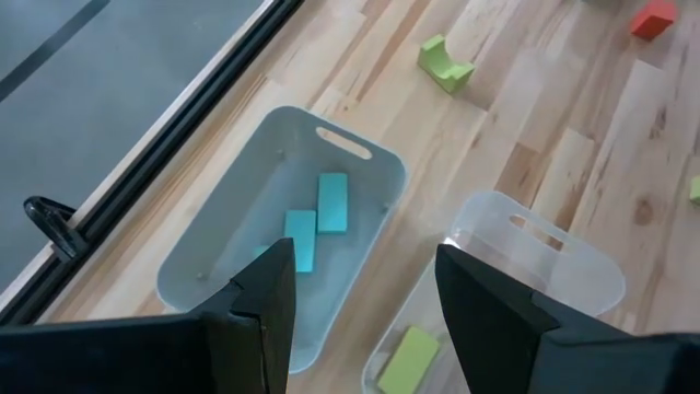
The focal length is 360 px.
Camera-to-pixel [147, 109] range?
~1.38 m
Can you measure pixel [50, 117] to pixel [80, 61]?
~0.27 m
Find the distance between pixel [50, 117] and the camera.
~1.36 m
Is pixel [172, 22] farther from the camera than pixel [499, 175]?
yes
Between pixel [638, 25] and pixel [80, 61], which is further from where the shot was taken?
pixel [80, 61]
